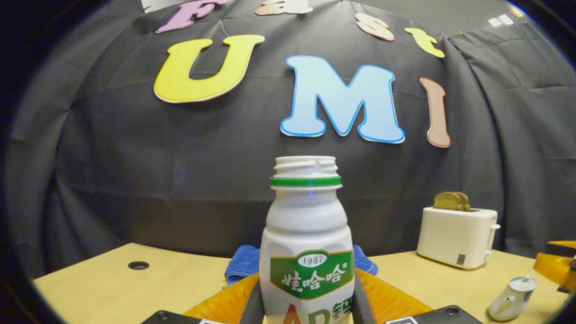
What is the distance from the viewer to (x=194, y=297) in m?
0.255

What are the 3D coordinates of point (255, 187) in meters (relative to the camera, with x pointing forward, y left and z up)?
(0.484, 0.078, -0.070)

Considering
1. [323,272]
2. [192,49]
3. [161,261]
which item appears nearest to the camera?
[323,272]

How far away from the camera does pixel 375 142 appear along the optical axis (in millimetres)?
539

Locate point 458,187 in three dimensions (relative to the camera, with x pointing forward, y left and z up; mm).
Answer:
(565, -644, -89)

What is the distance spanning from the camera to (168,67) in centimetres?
49.5

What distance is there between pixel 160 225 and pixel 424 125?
2.939 ft

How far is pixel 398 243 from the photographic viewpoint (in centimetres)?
51.3

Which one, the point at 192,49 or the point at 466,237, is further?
the point at 192,49

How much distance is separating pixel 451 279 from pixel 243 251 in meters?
0.509

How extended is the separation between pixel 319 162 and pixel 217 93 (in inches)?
19.62

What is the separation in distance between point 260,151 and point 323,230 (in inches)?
16.66

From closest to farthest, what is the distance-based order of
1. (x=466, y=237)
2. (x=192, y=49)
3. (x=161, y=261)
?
(x=466, y=237) < (x=161, y=261) < (x=192, y=49)

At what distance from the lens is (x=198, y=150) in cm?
47.6

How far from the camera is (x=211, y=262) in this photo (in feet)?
1.399

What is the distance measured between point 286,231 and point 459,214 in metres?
0.488

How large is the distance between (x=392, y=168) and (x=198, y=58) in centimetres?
70.7

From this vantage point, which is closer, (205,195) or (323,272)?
(323,272)

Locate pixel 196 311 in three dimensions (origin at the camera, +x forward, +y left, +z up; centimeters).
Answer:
(6.8, 5.0, -8.4)

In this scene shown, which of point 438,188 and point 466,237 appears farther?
point 438,188

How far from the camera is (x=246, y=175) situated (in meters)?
0.485

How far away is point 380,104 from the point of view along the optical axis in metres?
0.559

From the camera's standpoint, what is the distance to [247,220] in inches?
18.72
